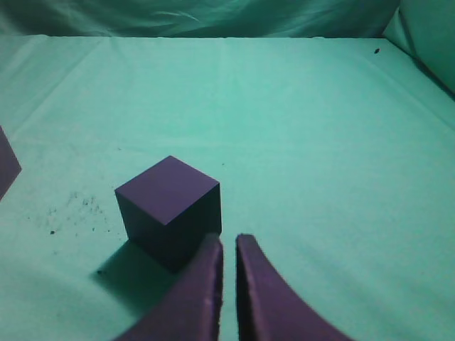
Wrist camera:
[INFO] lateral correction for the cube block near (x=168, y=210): Left
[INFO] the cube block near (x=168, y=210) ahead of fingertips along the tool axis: 98 mm
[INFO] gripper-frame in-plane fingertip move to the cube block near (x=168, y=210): 36 mm left, 55 mm down
